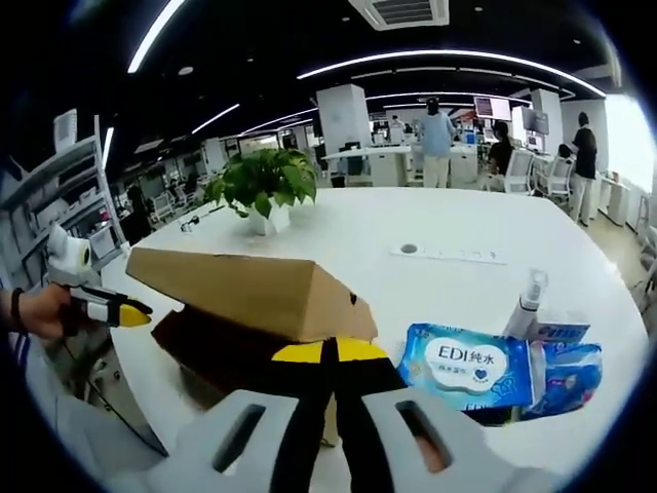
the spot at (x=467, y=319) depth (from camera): 277 millimeters
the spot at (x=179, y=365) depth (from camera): 267 millimeters
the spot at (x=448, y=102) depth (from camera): 4038 millimeters
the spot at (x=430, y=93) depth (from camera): 4099 millimeters
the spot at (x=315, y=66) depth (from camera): 3229 millimeters
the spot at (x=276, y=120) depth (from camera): 5280 millimeters
